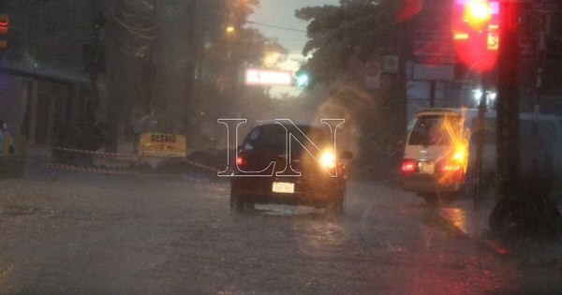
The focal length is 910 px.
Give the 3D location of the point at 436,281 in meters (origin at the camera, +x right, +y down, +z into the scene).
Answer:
(1.78, 1.53, 10.42)

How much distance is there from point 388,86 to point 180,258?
96.4 ft

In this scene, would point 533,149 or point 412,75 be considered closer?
point 533,149

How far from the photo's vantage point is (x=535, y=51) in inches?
615

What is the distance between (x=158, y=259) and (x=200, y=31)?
46.1 metres

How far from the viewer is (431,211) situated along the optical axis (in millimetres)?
19984

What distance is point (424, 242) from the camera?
46.6 ft

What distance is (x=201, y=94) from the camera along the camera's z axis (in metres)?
61.6

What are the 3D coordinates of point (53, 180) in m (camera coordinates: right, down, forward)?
(-5.94, 0.86, 23.77)

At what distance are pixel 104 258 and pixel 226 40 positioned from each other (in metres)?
56.5

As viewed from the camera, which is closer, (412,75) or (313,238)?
(313,238)

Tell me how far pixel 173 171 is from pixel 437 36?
1170cm

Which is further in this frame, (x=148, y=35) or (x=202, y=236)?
(x=148, y=35)

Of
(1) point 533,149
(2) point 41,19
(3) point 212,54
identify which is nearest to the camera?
(1) point 533,149

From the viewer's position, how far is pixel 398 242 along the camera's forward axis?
46.1 feet

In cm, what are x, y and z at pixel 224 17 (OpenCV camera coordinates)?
(-398, -915, 6391)

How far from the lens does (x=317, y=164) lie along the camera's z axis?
1727cm

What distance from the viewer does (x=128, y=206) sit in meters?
17.7

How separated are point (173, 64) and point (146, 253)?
4542 centimetres

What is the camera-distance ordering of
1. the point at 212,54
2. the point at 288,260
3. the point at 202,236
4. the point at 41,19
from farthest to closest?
the point at 212,54 → the point at 41,19 → the point at 202,236 → the point at 288,260

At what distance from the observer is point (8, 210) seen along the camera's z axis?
15.6m

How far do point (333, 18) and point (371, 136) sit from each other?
5360 millimetres

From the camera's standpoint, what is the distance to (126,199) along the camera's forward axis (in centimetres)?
1925
